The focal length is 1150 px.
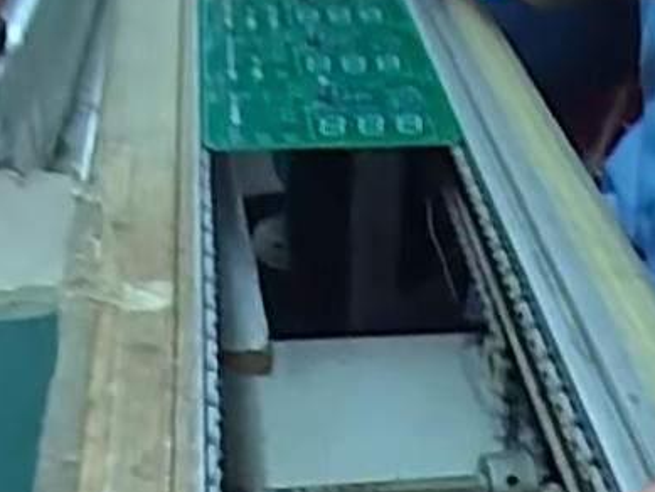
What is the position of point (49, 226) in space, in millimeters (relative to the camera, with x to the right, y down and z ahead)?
(-110, -7, 461)

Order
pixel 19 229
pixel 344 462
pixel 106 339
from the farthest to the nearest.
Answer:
pixel 344 462, pixel 19 229, pixel 106 339

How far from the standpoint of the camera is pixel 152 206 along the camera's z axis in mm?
485

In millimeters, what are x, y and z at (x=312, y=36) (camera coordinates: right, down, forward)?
(-8, -119, 666)

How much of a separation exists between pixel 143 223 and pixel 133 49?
0.556 feet

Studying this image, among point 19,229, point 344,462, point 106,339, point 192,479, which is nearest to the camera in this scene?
point 192,479

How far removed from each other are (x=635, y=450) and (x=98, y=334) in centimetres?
18.4

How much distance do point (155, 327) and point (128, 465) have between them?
0.07m

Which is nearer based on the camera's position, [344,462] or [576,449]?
[576,449]

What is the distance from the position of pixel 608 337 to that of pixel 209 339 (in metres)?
0.14

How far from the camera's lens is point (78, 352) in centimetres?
38.6

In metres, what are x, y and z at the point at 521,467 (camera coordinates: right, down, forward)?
(0.077, 0.087, 0.448)

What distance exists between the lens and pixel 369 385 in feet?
1.86

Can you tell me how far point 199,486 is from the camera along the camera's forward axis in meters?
0.34

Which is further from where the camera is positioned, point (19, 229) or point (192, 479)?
point (19, 229)

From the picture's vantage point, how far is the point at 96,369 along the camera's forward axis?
380 millimetres

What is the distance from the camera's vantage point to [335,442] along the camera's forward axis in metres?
0.55

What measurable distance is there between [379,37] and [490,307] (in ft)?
0.75

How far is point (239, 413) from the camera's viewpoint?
1.818 feet

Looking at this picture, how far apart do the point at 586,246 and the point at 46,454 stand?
0.745 feet

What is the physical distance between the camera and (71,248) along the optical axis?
44.6 cm

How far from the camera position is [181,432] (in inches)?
14.26
